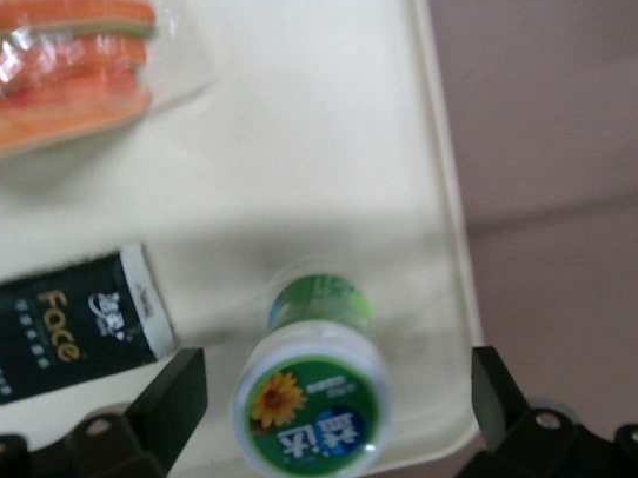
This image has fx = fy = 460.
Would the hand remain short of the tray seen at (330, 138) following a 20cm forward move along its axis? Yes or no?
no
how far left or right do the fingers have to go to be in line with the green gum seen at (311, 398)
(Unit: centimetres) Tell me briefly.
1.1cm left, approximately.
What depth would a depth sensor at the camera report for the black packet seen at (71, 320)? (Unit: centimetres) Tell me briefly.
About 19.7cm.
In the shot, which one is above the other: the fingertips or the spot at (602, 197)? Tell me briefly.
In the shot, the spot at (602, 197) is above the fingertips.
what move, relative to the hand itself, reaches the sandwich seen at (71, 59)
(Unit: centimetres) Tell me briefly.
Estimate: 10.3cm left, 10.2cm up and 2.6cm forward.
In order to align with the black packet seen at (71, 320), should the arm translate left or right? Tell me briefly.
Left, no doubt.
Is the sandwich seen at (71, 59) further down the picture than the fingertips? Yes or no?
No.
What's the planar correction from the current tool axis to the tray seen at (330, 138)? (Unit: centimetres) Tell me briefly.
You'd go 1.1cm left and 7.2cm up.
